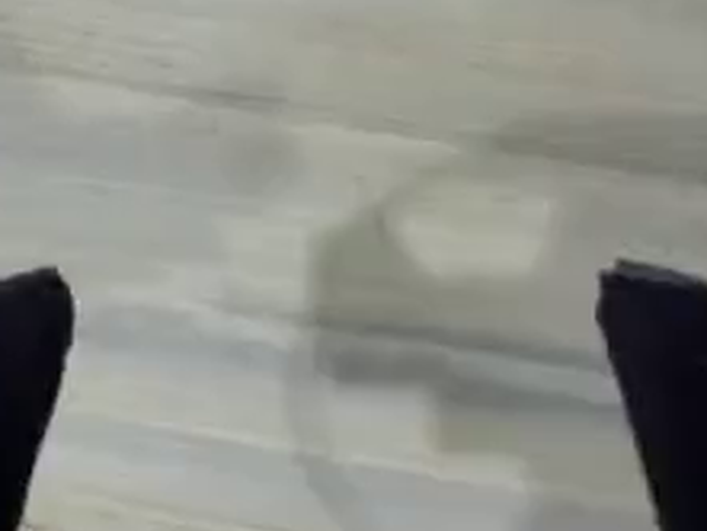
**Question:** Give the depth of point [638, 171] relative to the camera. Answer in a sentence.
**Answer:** The depth at point [638, 171] is 20.0 inches.

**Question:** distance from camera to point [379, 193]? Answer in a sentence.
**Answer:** The depth at point [379, 193] is 20.1 inches.

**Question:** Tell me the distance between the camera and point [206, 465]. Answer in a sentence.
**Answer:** Point [206, 465] sits 20.6 inches from the camera.

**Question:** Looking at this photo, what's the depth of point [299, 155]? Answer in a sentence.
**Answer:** From the lens, point [299, 155] is about 20.1 inches away.

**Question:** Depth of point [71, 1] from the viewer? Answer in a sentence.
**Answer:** From where the picture was taken, point [71, 1] is about 20.0 inches away.

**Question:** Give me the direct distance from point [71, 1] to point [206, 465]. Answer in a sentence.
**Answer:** From point [71, 1] to point [206, 465] it is 8.4 inches.

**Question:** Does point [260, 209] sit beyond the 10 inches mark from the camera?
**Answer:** Yes

